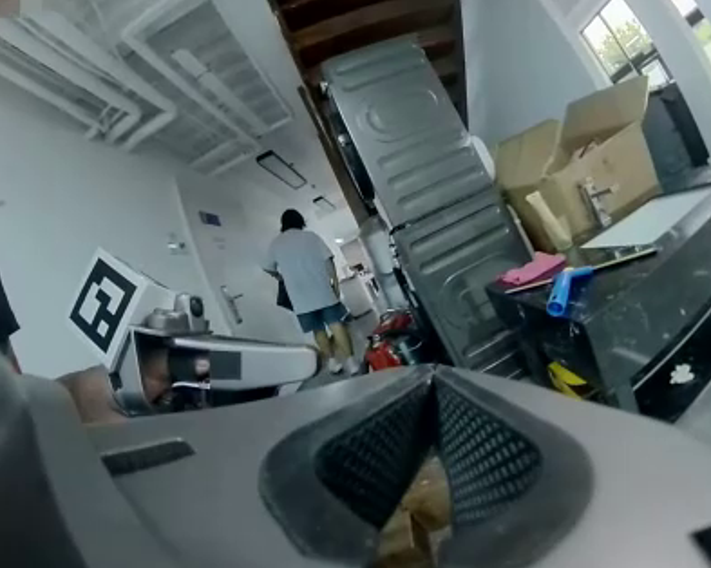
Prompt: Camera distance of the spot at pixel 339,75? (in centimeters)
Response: 99.4 centimeters

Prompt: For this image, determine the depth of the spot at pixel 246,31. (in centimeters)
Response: 122.2 centimeters

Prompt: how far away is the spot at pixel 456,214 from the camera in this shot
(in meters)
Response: 1.006 meters

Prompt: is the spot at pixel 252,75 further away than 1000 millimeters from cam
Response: yep

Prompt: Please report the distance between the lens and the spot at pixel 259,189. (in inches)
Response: 147.8 inches

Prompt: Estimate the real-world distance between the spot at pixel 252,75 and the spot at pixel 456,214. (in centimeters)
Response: 205.6 centimeters

